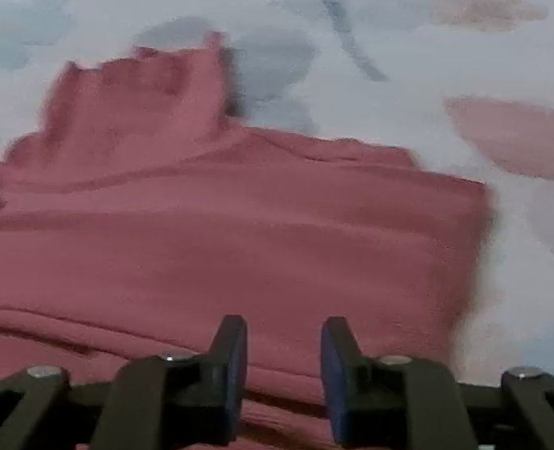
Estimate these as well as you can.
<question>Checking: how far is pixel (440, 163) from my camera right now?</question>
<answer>approximately 0.296 metres</answer>
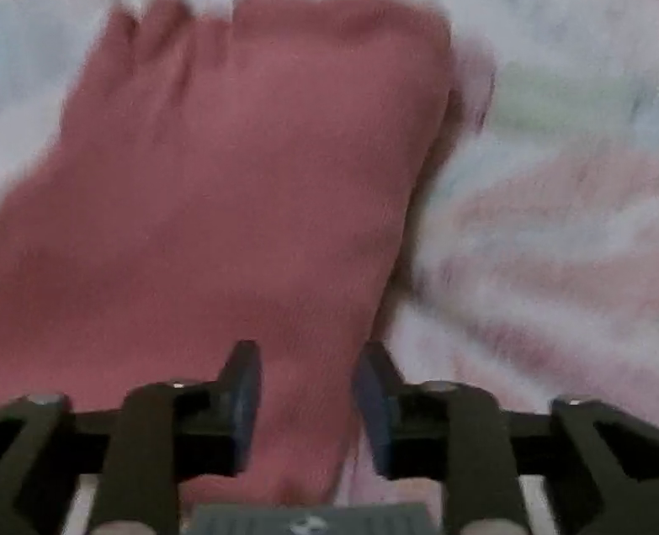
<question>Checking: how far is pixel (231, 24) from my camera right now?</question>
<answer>approximately 0.328 metres</answer>
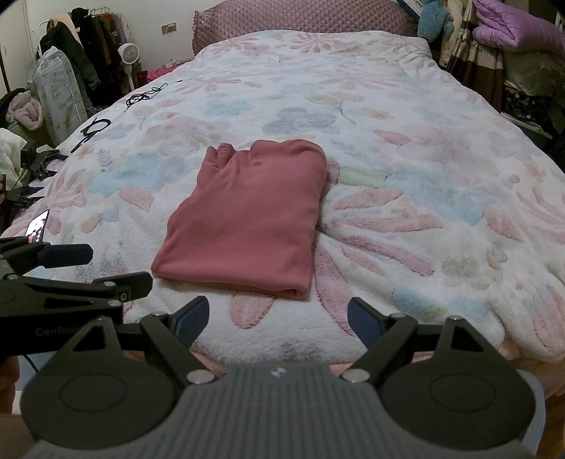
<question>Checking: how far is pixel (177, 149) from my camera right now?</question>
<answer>approximately 0.504 metres</answer>
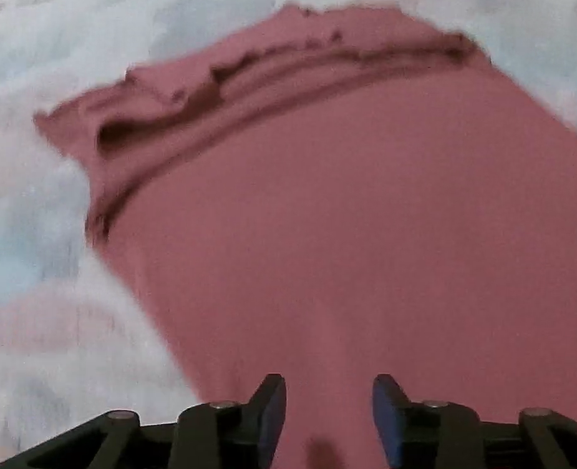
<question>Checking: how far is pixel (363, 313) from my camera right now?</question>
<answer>approximately 0.213 metres</answer>
